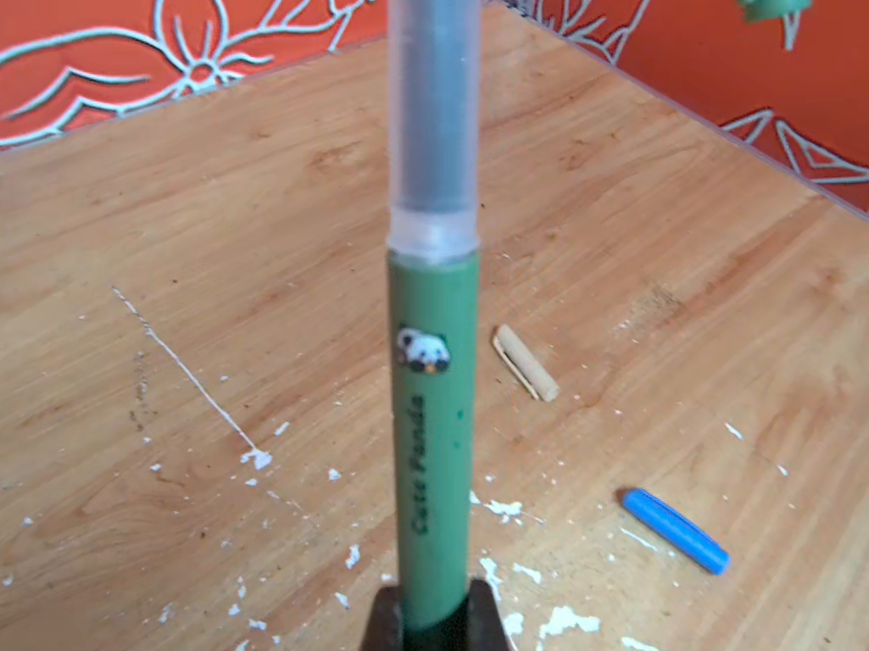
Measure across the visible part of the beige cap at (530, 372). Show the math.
Real size ~ 5.8 cm
Edges: (495, 330), (553, 400)
Size in pixels = sqrt((553 - 495)**2 + (400 - 330)**2) = 91 px
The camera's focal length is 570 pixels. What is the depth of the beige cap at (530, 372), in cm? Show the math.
Depth = focal length * real size / size in pixels = 570 * 5.8 / 91 = 36.3 cm
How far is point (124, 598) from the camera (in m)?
0.282
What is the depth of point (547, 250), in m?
0.463
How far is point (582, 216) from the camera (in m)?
0.494
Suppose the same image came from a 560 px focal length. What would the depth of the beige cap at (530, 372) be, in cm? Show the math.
Depth = focal length * real size / size in pixels = 560 * 5.8 / 91 = 35.7 cm
